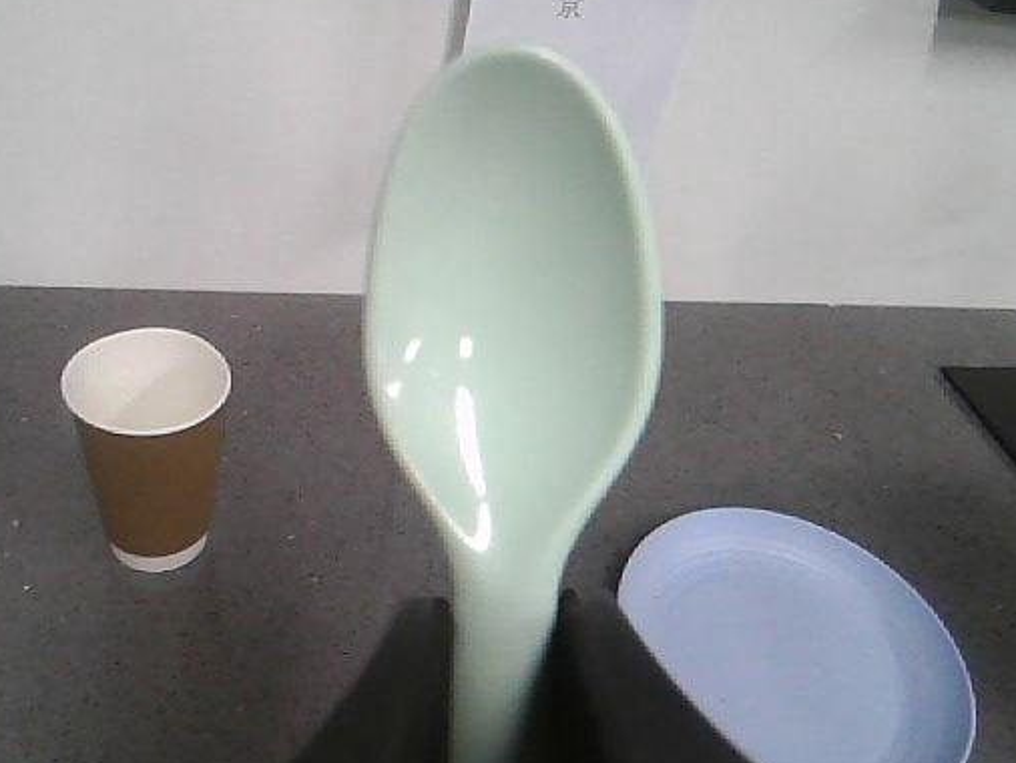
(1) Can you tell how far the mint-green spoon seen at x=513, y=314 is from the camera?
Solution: 5.1 in
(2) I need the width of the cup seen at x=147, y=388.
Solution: 3.0 in
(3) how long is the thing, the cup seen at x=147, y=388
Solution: 5.7 in
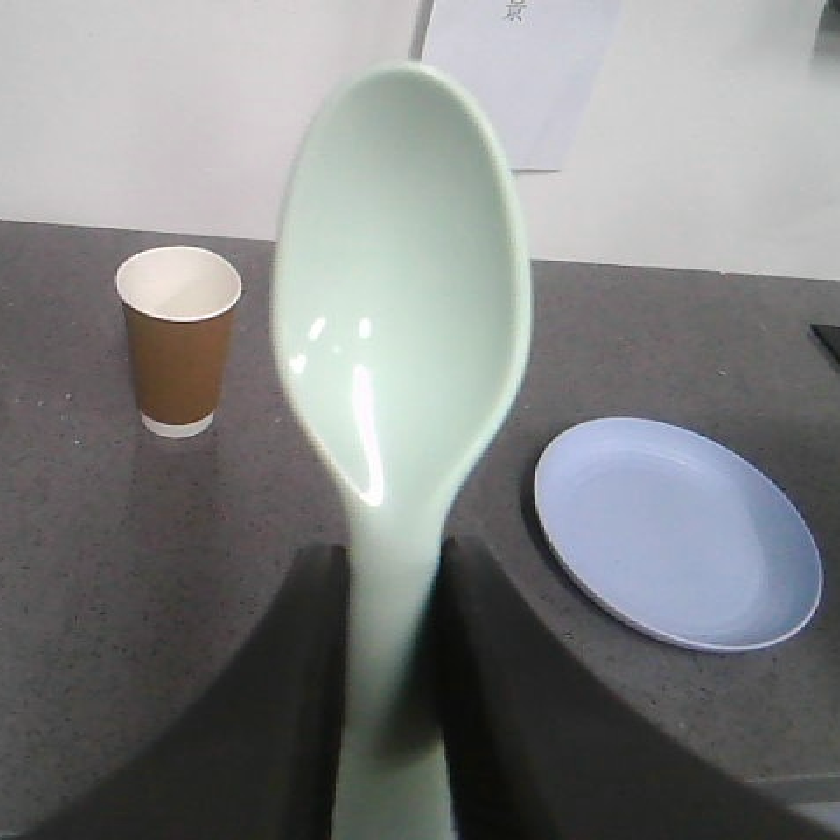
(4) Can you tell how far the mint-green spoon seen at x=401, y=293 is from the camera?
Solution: 5.2 in
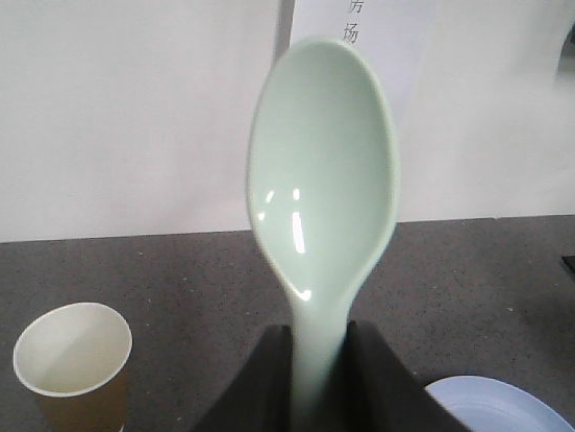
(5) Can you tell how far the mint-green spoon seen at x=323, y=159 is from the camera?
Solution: 5.1 in
